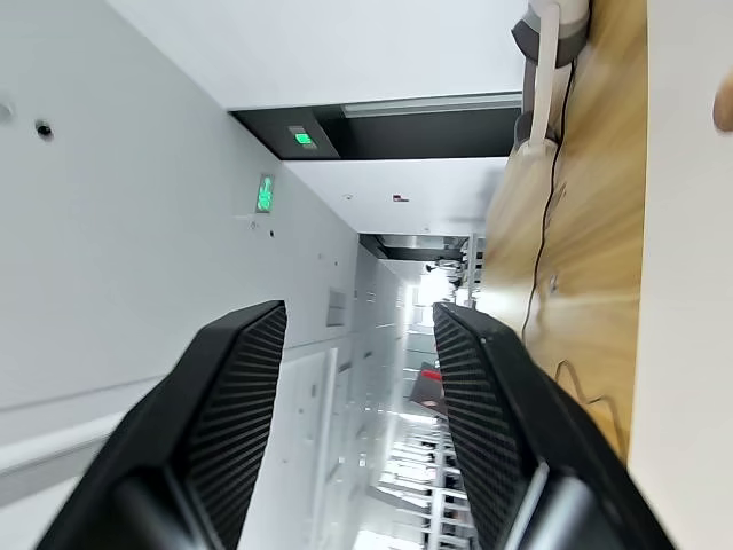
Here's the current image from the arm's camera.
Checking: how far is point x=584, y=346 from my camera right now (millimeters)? Its depth is about 489 millimeters.
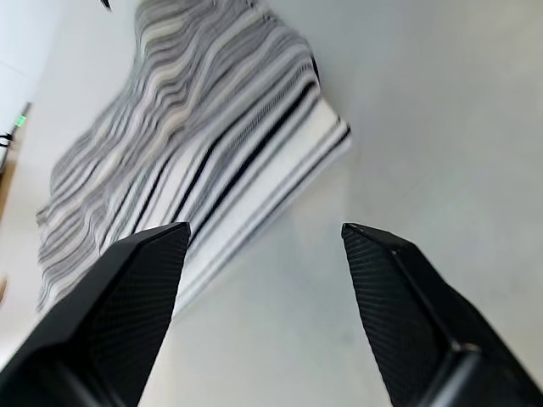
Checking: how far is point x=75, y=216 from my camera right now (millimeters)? Its depth is about 258 millimeters.
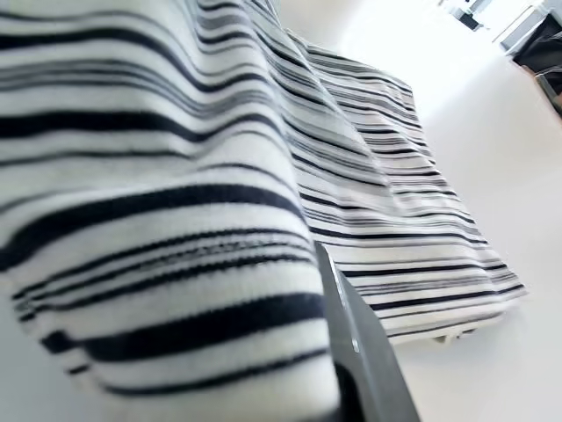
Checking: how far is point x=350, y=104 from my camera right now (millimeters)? Its depth is about 225 millimeters.
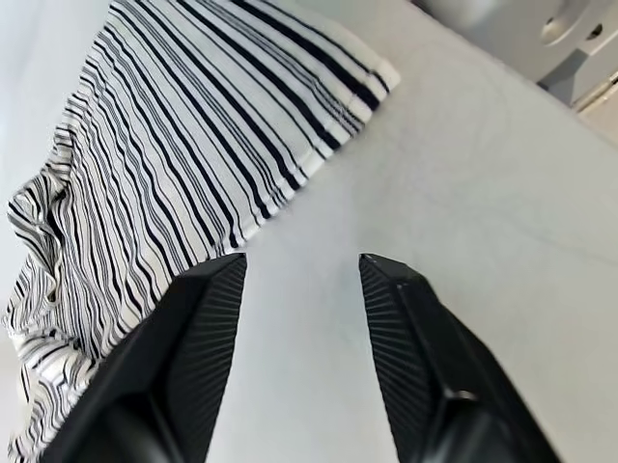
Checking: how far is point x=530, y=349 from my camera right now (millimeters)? Its depth is about 88 millimeters.
